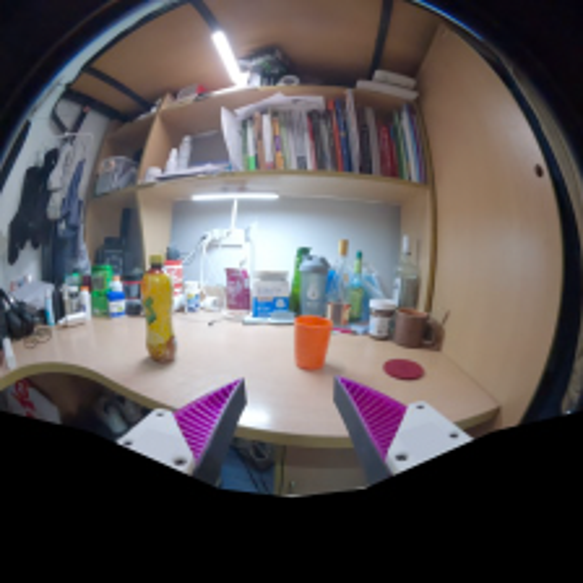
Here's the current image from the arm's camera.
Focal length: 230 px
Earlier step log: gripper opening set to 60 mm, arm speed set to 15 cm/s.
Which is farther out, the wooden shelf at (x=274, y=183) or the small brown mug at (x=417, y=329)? the wooden shelf
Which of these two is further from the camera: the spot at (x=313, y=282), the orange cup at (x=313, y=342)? the spot at (x=313, y=282)
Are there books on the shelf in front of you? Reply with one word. Yes
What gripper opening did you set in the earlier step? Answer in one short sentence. The gripper opening was set to 60 mm.
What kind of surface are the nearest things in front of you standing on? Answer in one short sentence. They are standing on a pale wooden desk.
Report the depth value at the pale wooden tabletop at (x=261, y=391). 341 mm
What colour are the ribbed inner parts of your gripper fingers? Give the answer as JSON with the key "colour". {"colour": "purple"}
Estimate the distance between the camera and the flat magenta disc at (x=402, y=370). 406 mm
